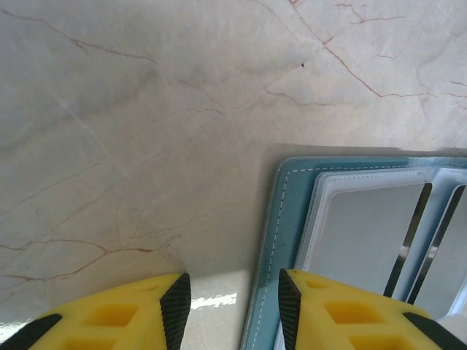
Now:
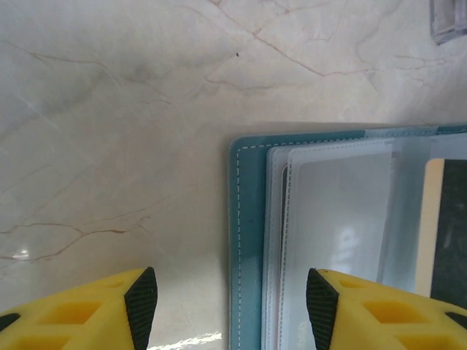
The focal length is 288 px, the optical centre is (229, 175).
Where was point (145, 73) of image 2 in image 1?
[201, 76]
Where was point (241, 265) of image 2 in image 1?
[266, 288]
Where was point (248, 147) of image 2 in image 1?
[298, 171]
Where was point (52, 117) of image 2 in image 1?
[87, 119]
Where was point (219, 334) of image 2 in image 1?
[229, 348]
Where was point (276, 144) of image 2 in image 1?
[323, 169]
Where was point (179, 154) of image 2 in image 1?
[222, 171]
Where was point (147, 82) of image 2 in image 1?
[202, 87]
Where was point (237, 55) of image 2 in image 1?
[302, 65]
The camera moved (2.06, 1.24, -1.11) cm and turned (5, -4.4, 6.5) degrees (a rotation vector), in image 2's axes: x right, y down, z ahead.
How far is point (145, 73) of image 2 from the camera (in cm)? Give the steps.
Match in image 1: (201, 76)
Lens distortion: small
With the camera's turn undone = (201, 76) rotated by (-5, 4.4, -6.5) degrees = (214, 106)
Shift in x = 214 - 145 = 69 px
Pixels from centre = 214 - 229 = -15 px
Depth = (focal length * move right - pixels from centre * move ahead) / shift = (288 * 2.06 - (-15) * (-1.11)) / 69 = (593.28 - 16.65) / 69 = 576.63 / 69 = 8.4 cm
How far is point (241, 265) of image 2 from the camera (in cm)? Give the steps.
Match in image 1: (266, 288)
Lens distortion: small
With the camera's turn undone = (266, 288) rotated by (-5, 4.4, -6.5) degrees = (305, 313)
Shift in x = 305 - 241 = 64 px
Pixels from centre = 305 - 229 = 76 px
Depth = (focal length * move right - pixels from centre * move ahead) / shift = (288 * 2.06 - 76 * (-1.11)) / 64 = (593.28 - (-84.36)) / 64 = 677.64 / 64 = 10.6 cm
